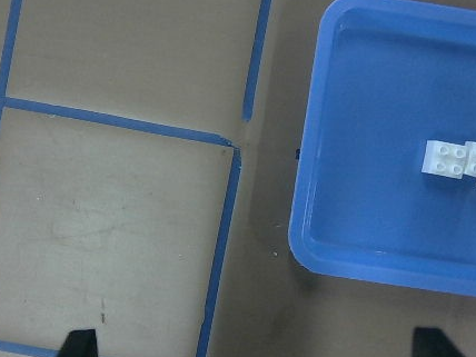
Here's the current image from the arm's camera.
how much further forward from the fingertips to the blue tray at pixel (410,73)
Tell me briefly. Around 366 millimeters to go.
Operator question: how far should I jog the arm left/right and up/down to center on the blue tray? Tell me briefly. 177 millimeters to the right and 91 millimeters up.
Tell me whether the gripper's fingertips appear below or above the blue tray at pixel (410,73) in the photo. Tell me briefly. In the photo, the gripper's fingertips are below the blue tray at pixel (410,73).
